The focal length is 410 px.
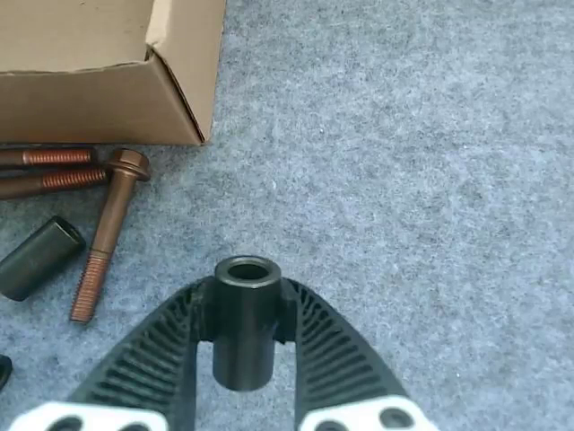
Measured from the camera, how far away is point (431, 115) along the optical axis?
0.185 meters

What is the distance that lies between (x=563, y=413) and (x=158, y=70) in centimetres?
18.7

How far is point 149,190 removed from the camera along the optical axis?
18.1cm

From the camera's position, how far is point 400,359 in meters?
0.156

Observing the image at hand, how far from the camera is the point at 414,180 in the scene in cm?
17.7

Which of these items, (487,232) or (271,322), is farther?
(487,232)

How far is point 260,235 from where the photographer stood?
6.78 inches

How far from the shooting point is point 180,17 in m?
0.138

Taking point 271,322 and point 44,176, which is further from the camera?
point 44,176

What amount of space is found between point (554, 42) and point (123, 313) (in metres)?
0.231

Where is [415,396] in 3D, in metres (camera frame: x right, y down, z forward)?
(0.050, 0.069, 0.152)

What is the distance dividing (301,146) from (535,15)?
0.439 ft

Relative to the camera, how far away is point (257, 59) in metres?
0.199

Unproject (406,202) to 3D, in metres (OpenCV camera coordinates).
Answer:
(0.054, -0.003, 0.174)

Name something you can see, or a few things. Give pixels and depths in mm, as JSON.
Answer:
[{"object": "black sleeve", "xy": [245, 321], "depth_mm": 111}, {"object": "loose bolt", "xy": [108, 234], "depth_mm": 168}]

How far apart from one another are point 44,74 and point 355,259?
130mm

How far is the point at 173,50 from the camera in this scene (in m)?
0.132

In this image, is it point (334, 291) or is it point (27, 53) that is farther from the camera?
point (27, 53)
